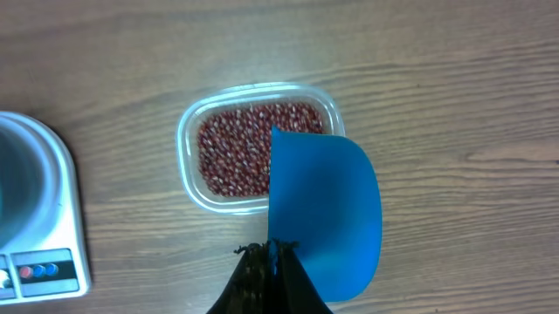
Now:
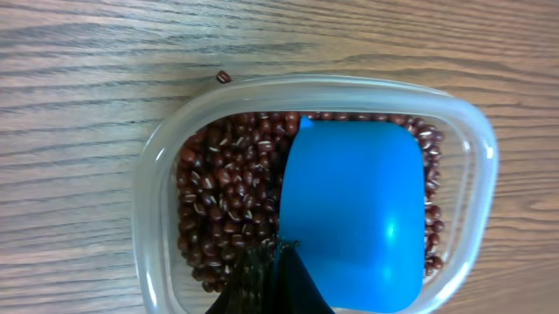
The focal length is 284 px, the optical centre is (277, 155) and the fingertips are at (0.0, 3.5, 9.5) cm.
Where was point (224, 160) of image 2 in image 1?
[216, 133]
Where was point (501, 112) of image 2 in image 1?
[406, 93]
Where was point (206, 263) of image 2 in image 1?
[212, 178]
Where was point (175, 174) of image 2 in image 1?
[195, 139]
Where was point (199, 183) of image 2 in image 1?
[206, 143]
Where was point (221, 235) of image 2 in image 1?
[216, 164]
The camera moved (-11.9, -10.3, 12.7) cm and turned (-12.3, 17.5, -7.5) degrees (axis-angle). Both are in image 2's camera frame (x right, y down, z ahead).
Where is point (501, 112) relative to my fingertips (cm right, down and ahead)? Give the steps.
Match in image 1: (406, 93)
Lens distortion: small
With the camera's turn undone = (406, 93) rotated by (12.3, -17.5, 7.5) degrees = (327, 46)
Disparity in x = 327 − 501 = -174 px
Pixels from centre = 327 − 277 = 50 px
Depth = (focal length × move right − pixels from centre × move ahead) ÷ disparity = (284 × (-11.9) − 50 × 12.7) ÷ (-174) = (-3379.6 − 635) ÷ (-174) = -4014.6 ÷ (-174) = 23.1 cm
Right of the camera ≈ 18.5 cm
Down from the camera ≈ -3.5 cm
From the fingertips = (right, down, depth) − fingertips = (18.5, -3.5, 23.1) − (0.0, 3.5, 9.5) = (18.5, -7.0, 13.6) cm
Between the fingers? no
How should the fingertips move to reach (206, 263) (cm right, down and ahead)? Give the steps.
Match in image 1: (212, 178)
Lens distortion: small
With the camera's turn undone = (212, 178) rotated by (12.3, -17.5, 7.5) degrees = (111, 99)
Disparity in y = 99 − 263 = -164 px
Pixels from centre = 99 − 155 = -56 px
Depth = (focal length × move down − pixels from centre × move ahead) ÷ disparity = (284 × (-10.3) − (-56) × 12.7) ÷ (-164) = (-2925.2 − (-711.2)) ÷ (-164) = -2214 ÷ (-164) = 13.5 cm
Right of the camera = (x − centre x) × depth ÷ focal length = (206 − 277) × 13.5 ÷ 284 = -3.4 cm
Down from the camera = (y − centre y) × depth ÷ focal length = (263 − 155) × 13.5 ÷ 284 = 5.1 cm
From the fingertips = (right, down, depth) − fingertips = (-3.4, 5.1, 13.5) − (0.0, 3.5, 9.5) = (-3.4, 1.6, 4.0) cm
Between the fingers? no
